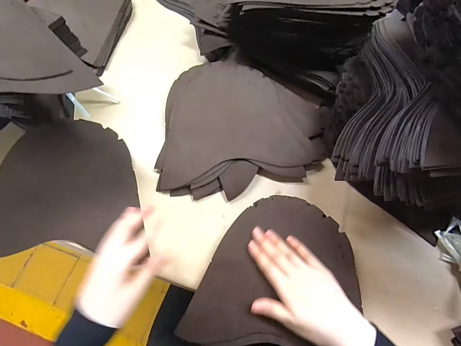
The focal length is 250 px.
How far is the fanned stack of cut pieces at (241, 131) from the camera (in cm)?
46.3
